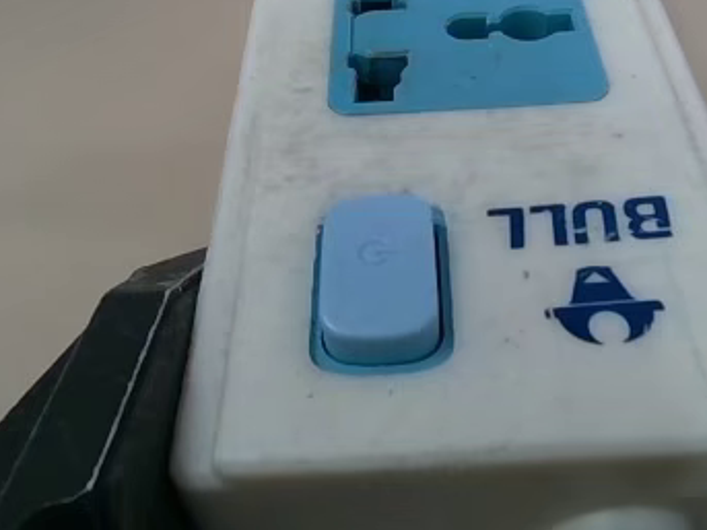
Cutting a strip off one side of this photo to lose the blue switch but keep the power strip, which side should I cut, right or left? Answer: left
Does a tool sliding straight from the power strip to the blue switch move toward the image's left edge? Answer: yes
